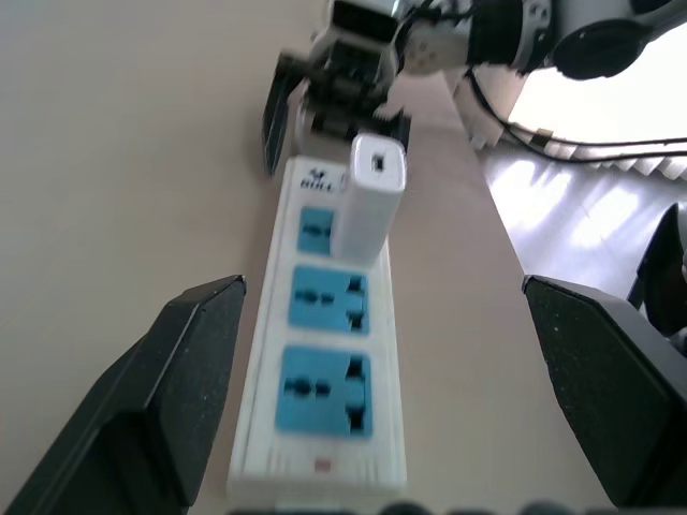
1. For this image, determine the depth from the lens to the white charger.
16.9 centimeters.
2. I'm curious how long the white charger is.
5.8 centimeters.
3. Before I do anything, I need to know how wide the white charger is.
2.4 centimeters.
